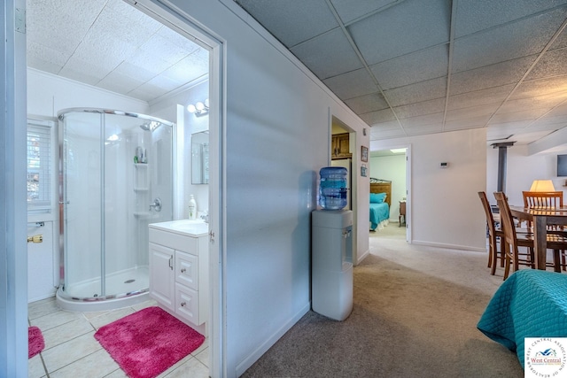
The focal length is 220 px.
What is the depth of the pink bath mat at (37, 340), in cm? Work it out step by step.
Opposite edges: (30, 326), (30, 358)
Real size ≈ 25.6 cm
Size in pixels = 358 - 326 = 32 px
Distance from the camera = focal length · real size / size in pixels = 220 · 25.6 / 32 = 176.0 cm
